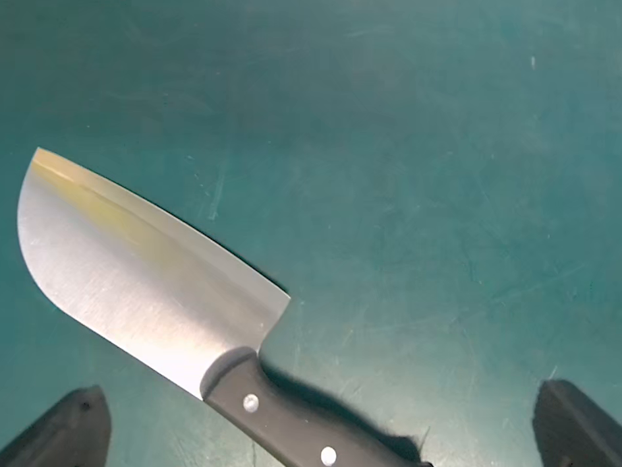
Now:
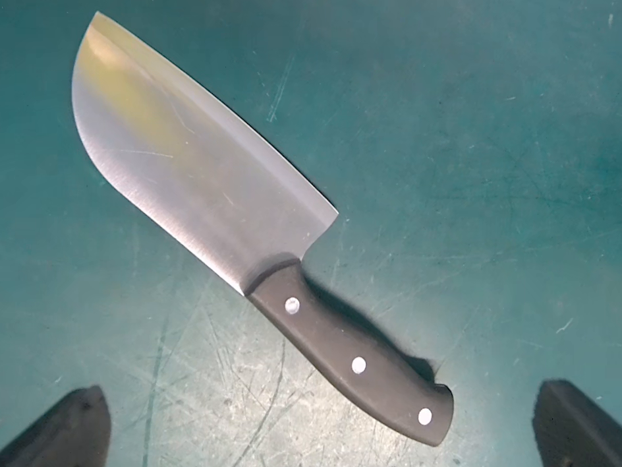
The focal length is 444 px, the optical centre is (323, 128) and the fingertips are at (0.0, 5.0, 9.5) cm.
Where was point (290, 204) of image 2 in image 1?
[241, 297]
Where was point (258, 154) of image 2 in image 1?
[203, 253]
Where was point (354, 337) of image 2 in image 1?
[321, 426]
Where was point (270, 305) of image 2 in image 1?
[228, 406]
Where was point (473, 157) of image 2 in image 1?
[420, 217]
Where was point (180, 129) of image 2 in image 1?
[124, 243]
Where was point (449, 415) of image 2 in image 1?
out of view
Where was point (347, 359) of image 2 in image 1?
[316, 452]
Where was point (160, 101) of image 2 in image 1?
[103, 220]
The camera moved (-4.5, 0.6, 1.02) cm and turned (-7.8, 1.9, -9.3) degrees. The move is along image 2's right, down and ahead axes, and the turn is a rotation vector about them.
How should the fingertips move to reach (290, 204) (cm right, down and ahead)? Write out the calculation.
In image 1: (241, 297)
Lens distortion: small
Corrected for the turn = (241, 297) rotated by (7.8, -1.9, 9.3) degrees = (209, 216)
Disparity in x = 209 − 290 = -81 px
Pixels from centre = 209 − 323 = -114 px
Depth = (focal length × move right − pixels from centre × move ahead) ÷ disparity = (444 × (-4.5) − (-114) × 1.02) ÷ (-81) = (-1998 − (-116.28)) ÷ (-81) = -1881.72 ÷ (-81) = 23.2 cm
Right of the camera ≈ -1.7 cm
Down from the camera ≈ 3.7 cm
Offset = (right, down, depth) − fingertips = (-1.7, 3.7, 23.2) − (0.0, 5.0, 9.5) = (-1.7, -1.3, 13.7) cm
Would closing now pinch that exact spot? no
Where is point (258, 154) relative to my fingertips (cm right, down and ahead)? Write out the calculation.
In image 1: (203, 253)
Lens distortion: small
Corrected for the turn = (203, 253) rotated by (7.8, -1.9, 9.3) degrees = (177, 169)
Disparity in x = 177 − 258 = -81 px
Pixels from centre = 177 − 323 = -146 px
Depth = (focal length × move right − pixels from centre × move ahead) ÷ disparity = (444 × (-4.5) − (-146) × 1.02) ÷ (-81) = (-1998 − (-148.92)) ÷ (-81) = -1849.08 ÷ (-81) = 22.8 cm
Right of the camera = (x − centre x) × depth ÷ focal length = (258 − 323) × 22.8 ÷ 444 = -3.3 cm
Down from the camera = (y − centre y) × depth ÷ focal length = (154 − 128) × 22.8 ÷ 444 = 1.3 cm
Offset = (right, down, depth) − fingertips = (-3.3, 1.3, 22.8) − (0.0, 5.0, 9.5) = (-3.3, -3.7, 13.3) cm
Would closing now pinch that exact spot? no
